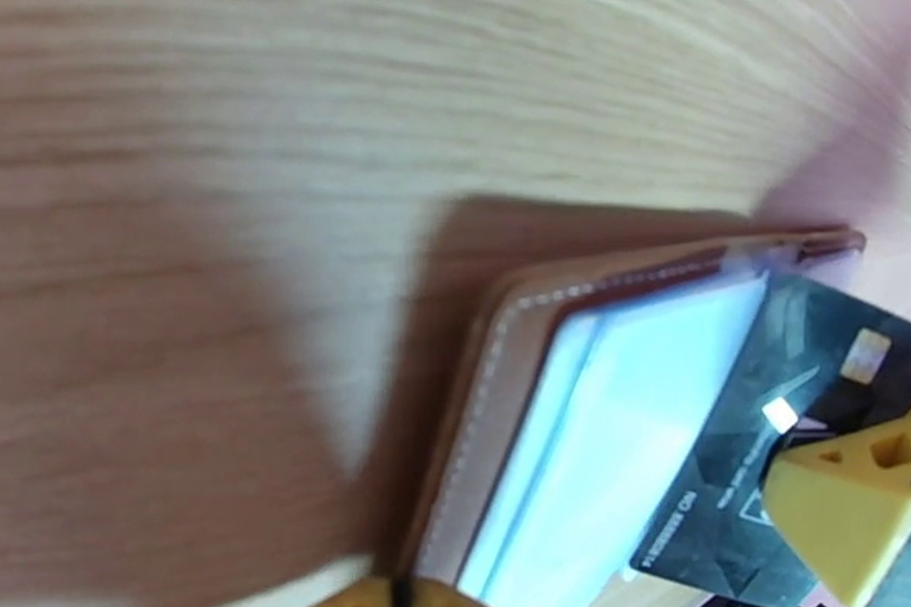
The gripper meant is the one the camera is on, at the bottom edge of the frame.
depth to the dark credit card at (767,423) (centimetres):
11.9
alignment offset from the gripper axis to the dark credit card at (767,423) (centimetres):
right: 7.9 and up: 0.3
